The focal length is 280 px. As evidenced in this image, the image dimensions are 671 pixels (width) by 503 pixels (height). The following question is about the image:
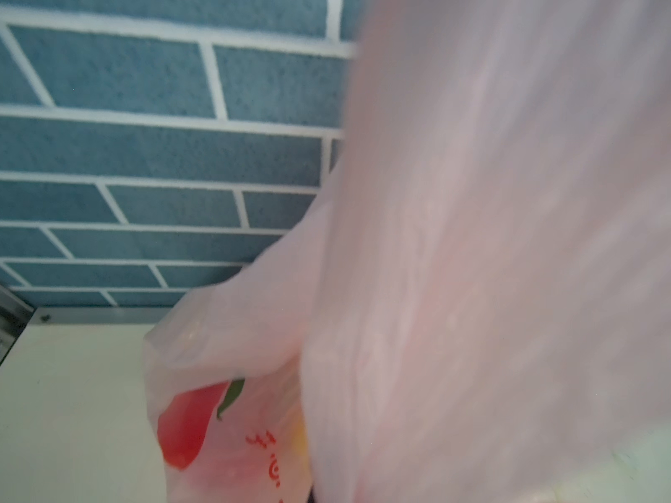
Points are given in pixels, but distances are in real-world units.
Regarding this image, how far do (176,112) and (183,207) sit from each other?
0.067 m

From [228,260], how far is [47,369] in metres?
0.177

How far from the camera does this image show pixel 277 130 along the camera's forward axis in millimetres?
183

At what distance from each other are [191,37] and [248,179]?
7.6 centimetres

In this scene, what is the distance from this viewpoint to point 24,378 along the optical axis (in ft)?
0.780

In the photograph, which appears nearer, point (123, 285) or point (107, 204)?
point (107, 204)

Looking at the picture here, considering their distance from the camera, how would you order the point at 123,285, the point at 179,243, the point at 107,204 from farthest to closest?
the point at 123,285 → the point at 179,243 → the point at 107,204

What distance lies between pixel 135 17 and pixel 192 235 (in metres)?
0.132

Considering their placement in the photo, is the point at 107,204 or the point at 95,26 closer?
the point at 95,26

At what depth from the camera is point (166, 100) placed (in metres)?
0.169

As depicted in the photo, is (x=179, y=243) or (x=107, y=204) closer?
(x=107, y=204)

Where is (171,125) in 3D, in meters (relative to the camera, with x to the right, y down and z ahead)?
(-0.098, -0.070, 0.178)

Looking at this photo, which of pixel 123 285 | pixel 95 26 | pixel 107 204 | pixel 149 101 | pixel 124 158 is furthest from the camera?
pixel 123 285

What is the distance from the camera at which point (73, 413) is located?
224 mm

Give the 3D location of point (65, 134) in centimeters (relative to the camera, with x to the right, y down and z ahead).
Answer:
(-16.2, -6.5, 17.9)

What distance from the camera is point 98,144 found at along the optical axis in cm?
18.4

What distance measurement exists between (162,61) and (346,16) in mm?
97

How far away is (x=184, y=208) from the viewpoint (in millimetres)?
219

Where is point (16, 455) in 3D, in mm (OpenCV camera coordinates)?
(-238, 142, 203)

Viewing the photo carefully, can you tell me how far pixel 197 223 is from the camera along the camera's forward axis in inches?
9.02

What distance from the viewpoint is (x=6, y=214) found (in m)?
0.215

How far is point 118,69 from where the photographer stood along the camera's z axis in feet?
0.519

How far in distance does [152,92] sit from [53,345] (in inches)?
9.56
